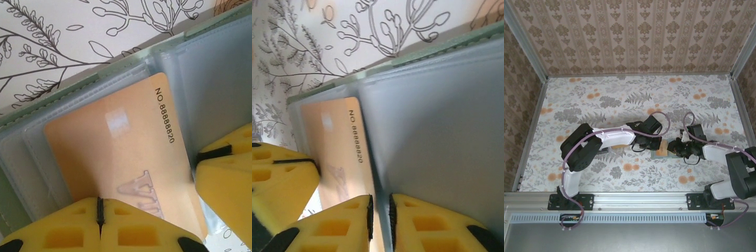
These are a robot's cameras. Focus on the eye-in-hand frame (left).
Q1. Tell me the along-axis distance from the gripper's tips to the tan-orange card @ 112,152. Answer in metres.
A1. About 0.014 metres.

